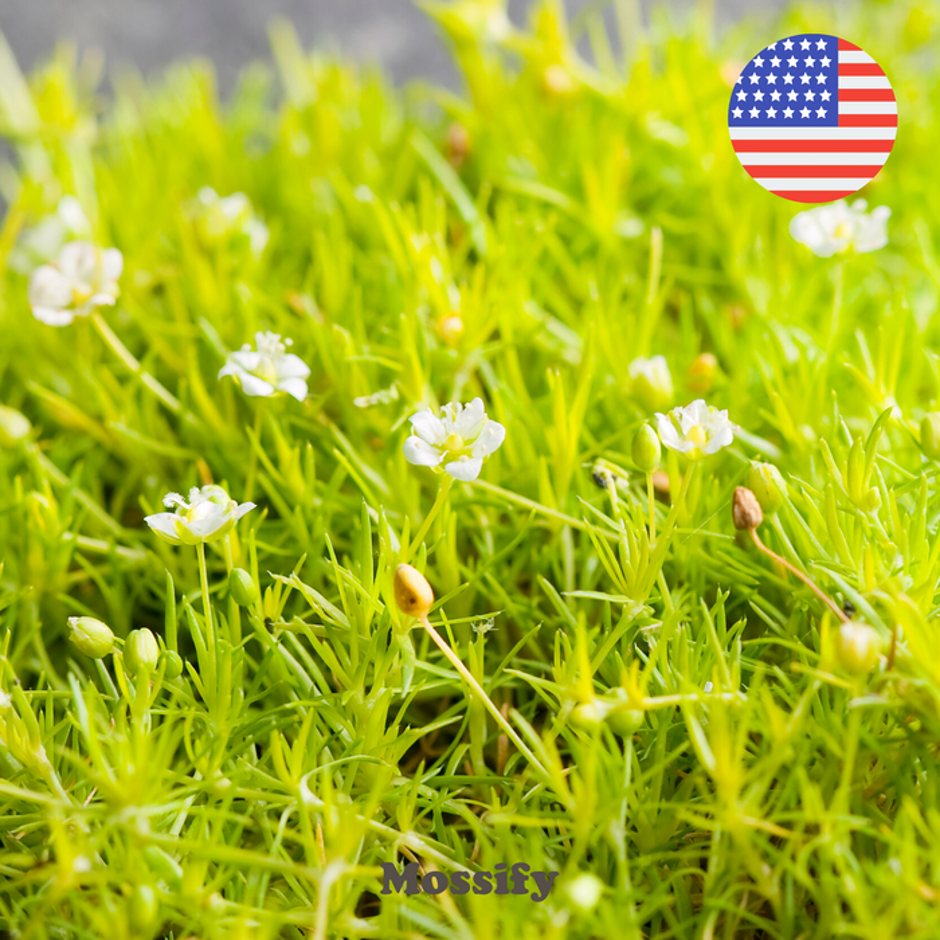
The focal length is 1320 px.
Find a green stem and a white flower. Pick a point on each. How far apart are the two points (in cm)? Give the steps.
Green stem: pixel (484, 697), depth ≈ 9.5 cm
White flower: pixel (198, 516), depth ≈ 9.8 cm
Gap in the image plane ≈ 2.5 cm
Depth gap = 9.8 − 9.5 = 0.3 cm
Straight-line distance = √(gap in the image plane² + depth gap²) = √(2.5² + 0.3²) = 2.5 cm
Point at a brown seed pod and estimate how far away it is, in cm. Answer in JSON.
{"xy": [412, 591], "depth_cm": 9.4}
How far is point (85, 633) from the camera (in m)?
0.098
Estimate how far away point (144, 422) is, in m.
0.125
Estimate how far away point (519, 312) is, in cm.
12.8
